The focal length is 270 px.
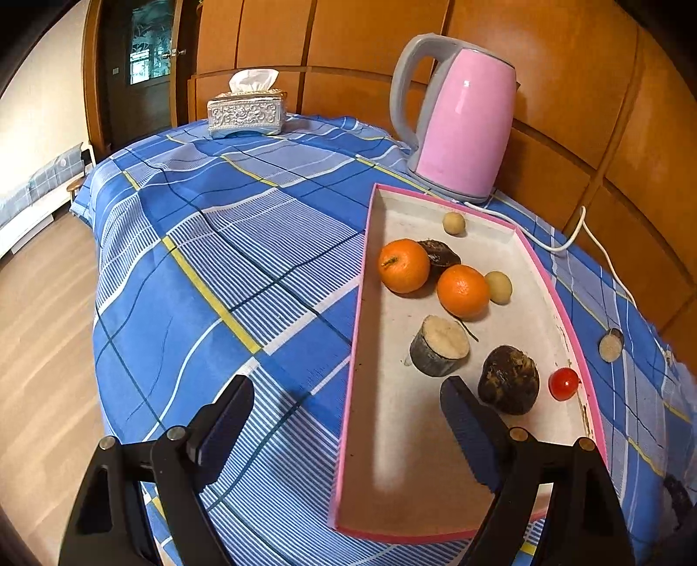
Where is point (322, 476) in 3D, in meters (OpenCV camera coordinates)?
(-0.012, 0.089, 0.116)

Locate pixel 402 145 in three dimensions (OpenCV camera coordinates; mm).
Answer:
(116, -325, 475)

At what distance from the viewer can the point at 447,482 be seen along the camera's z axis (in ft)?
0.370

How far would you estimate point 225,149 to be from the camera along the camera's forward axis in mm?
389

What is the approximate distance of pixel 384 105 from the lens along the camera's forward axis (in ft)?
1.630

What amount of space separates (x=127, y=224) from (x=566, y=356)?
45.9 cm

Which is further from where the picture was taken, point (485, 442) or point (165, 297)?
point (165, 297)

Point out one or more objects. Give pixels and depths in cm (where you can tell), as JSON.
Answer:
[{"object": "tissue box", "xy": [246, 113], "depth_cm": 42.3}, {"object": "cherry tomato", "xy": [563, 383], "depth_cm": 14.2}, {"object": "pink-rimmed tray", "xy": [355, 362]}, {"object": "pink kettle", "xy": [462, 122], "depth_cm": 26.6}]

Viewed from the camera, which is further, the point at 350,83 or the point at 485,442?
the point at 350,83

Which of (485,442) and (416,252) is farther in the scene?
(416,252)

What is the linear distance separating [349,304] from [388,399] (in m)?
0.072

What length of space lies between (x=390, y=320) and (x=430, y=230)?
142 mm

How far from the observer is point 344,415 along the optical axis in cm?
10.6

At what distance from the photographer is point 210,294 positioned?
173mm

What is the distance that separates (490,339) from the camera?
0.183 metres

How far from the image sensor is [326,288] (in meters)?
0.193

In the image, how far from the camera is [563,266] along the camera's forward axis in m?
0.302

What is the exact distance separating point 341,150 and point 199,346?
15.06 inches
